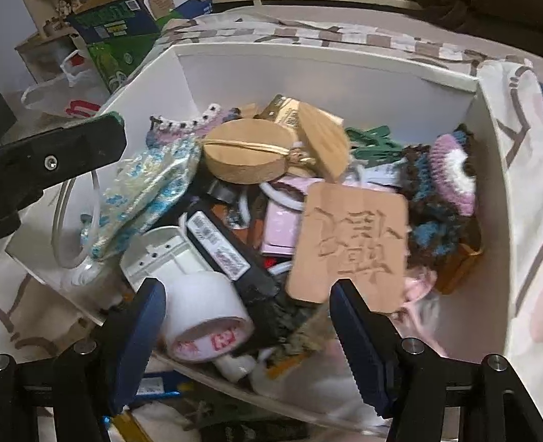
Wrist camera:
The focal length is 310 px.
### Tell me how far into the scene the surface at (247, 198) sits, measured from the camera.
1. 21.6 cm
2. 10.2 cm
1

### Tell me the distance between the camera and the white tape roll seen at (206, 311).
1. 8.8 cm
2. 13.4 cm
2

### How far into the scene is the surface at (426, 347), counting from the camera?
1. 7.6 cm
2. 13.2 cm
3. 23.1 cm
1

### Less than 9 cm between the lens and the surface at (337, 406)?
1. No
2. Yes
1

### From this vantage point, how far off is the surface at (446, 85)?
1. 13.5 cm
2. 8.2 cm
3. 22.0 cm
3

### What is the distance between the camera and the surface at (143, 427)?
1. 67.1 cm
2. 19.6 cm
3. 36.3 cm
4. 10.6 cm
2

